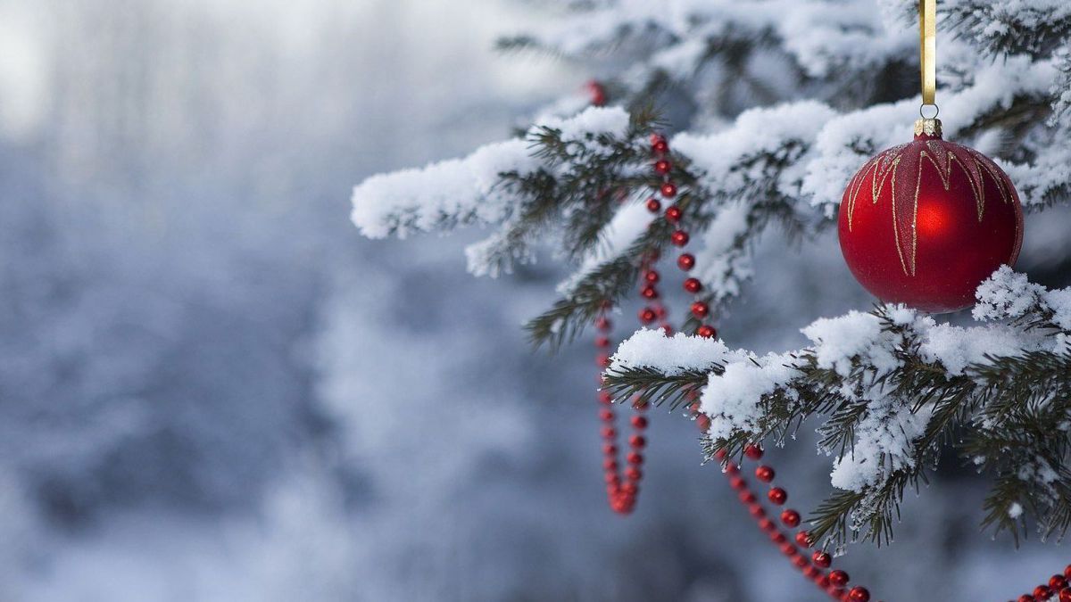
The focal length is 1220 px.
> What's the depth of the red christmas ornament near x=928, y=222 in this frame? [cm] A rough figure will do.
Depth: 43 cm.
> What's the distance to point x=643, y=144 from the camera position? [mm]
It's roughly 516 mm from the lens.
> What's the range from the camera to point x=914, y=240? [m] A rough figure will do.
0.43 m from the camera.
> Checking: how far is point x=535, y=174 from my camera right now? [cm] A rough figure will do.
Looks like 52 cm.
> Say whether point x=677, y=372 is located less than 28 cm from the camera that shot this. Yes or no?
no
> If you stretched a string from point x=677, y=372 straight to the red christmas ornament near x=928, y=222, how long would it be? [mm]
It's about 106 mm.
